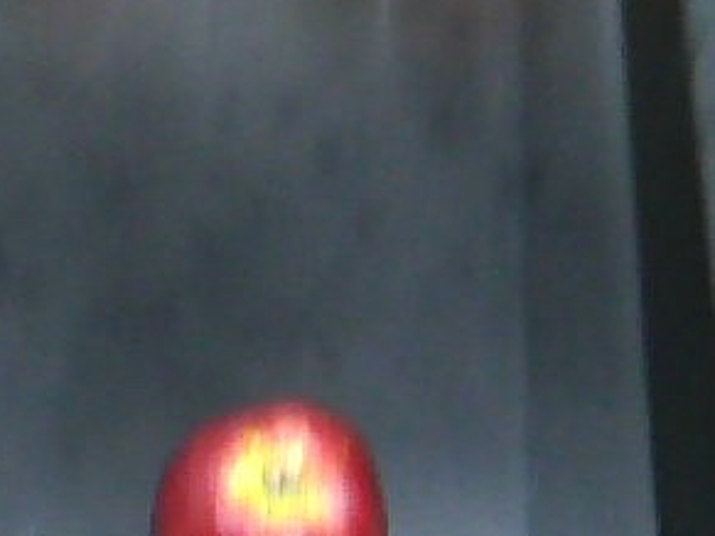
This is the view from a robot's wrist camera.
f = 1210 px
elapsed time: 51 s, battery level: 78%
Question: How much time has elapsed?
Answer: The elapsed time is 51 seconds.

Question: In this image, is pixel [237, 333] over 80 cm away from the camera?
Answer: no

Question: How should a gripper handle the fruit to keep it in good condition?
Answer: Grip gently to avoid bruising

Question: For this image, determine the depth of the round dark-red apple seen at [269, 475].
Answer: Roughly 36 cm.

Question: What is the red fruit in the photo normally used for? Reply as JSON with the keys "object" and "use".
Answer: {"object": "apple", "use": "eating"}

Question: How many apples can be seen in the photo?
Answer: Just one

